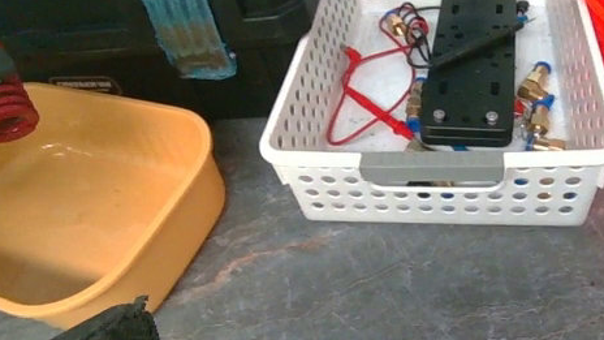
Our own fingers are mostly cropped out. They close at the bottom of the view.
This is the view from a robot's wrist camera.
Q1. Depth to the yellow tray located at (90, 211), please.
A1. Roughly 39.7 centimeters

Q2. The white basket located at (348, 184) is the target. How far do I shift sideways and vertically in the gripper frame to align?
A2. Left 2.3 centimeters / down 8.9 centimeters

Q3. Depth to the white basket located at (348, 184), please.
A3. Roughly 31.6 centimeters

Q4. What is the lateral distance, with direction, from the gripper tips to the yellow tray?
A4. Left 23.3 centimeters

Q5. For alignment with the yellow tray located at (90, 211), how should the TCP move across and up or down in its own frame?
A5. Left 23.3 centimeters / down 15.0 centimeters

